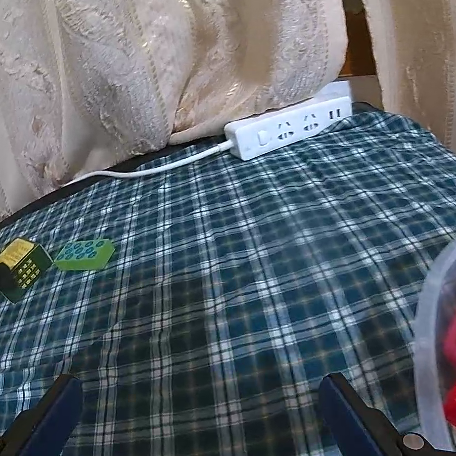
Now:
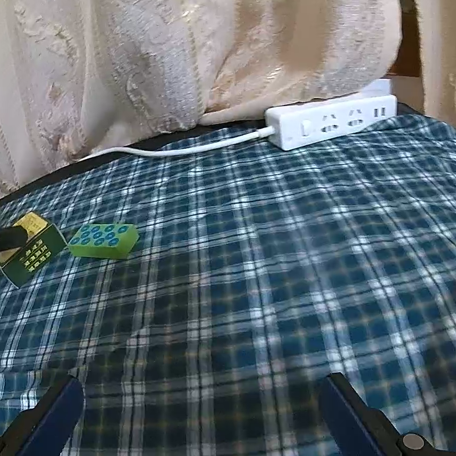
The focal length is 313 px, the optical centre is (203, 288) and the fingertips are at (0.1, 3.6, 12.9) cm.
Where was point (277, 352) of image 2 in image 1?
[225, 334]
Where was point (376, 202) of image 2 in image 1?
[323, 198]
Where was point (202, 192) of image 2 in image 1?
[169, 206]
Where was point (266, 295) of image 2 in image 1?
[217, 288]
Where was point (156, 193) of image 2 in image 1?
[130, 210]
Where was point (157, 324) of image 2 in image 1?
[128, 320]
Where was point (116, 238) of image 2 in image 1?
[94, 251]
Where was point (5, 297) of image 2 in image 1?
[3, 311]
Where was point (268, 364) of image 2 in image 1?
[217, 344]
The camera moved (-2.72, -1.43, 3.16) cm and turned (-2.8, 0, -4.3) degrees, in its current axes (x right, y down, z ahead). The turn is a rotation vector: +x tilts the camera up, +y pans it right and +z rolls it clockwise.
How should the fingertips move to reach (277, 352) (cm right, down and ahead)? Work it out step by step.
In image 1: (225, 334)
Lens distortion: small
Without the rotation = (225, 334) rotated by (2.8, 0, 4.3) degrees = (222, 320)
Parallax in x = 222 - 277 = -55 px
Pixels from centre = 222 - 203 = 19 px
Depth = (focal length * move right - pixels from centre * move ahead) / parallax = (313 * (-2.72) - 19 * 3.16) / (-55) = (-851.36 - 60.04) / (-55) = -911.4 / (-55) = 16.6 cm
Right of the camera ≈ 4.1 cm
Down from the camera ≈ 3.5 cm
Offset = (right, down, depth) - fingertips = (4.1, 3.5, 16.6) - (0.1, 3.6, 12.9) = (4.0, -0.1, 3.7) cm
Between the fingers? no
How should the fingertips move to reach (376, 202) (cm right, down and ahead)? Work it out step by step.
In image 1: (323, 198)
Lens distortion: too large to triangulate
Estimated depth ≈ 21.7 cm
Right of the camera ≈ 14.0 cm
Down from the camera ≈ -6.9 cm
Offset = (right, down, depth) - fingertips = (14.0, -6.9, 21.7) - (0.1, 3.6, 12.9) = (13.9, -10.5, 8.8) cm
Between the fingers? no
